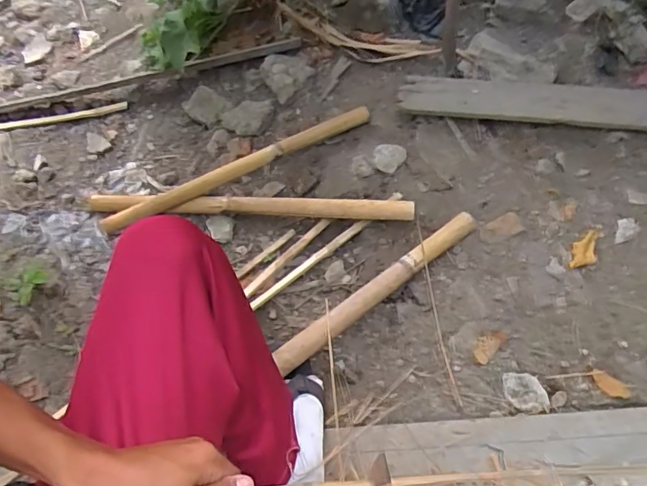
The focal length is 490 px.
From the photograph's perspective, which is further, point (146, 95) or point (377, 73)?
point (146, 95)

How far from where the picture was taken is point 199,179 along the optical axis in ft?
3.276

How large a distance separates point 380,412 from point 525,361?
25.2 cm

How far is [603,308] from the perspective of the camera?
0.821m

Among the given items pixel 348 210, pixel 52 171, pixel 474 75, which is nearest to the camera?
pixel 348 210

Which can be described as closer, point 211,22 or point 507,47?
point 507,47

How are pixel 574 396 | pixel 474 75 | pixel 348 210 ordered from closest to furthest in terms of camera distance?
pixel 574 396, pixel 348 210, pixel 474 75

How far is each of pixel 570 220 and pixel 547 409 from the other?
0.342 metres

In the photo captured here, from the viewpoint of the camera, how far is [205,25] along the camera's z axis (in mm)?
1207

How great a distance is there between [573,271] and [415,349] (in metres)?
0.308

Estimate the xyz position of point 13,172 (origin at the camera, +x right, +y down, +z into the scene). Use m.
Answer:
(-0.732, -0.166, 1.157)

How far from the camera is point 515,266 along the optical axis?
86.7 cm

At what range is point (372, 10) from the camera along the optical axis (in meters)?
1.209

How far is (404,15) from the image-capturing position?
1.163m

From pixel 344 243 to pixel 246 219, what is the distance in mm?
215

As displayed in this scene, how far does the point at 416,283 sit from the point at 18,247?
2.698 ft

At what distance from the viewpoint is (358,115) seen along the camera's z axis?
3.350ft

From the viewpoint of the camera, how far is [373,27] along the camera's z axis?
1243 millimetres

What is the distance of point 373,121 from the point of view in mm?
1068

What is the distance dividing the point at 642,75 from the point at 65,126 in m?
1.320

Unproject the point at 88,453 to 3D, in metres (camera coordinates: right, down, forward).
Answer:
(-0.184, 0.164, 0.383)

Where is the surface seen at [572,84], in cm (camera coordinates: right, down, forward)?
(50.5, -32.1, 99.2)

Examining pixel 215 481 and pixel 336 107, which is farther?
pixel 336 107
